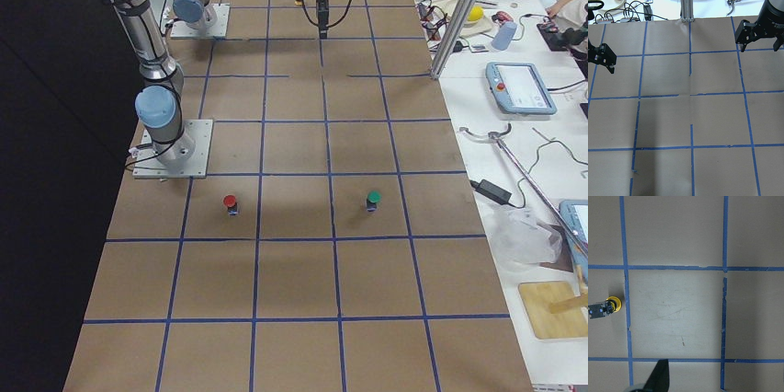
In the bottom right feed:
(1) Am I, at my fingertips, closer than 80cm to the yellow button at [604, 309]?
A) Yes
B) No
Solution: A) Yes
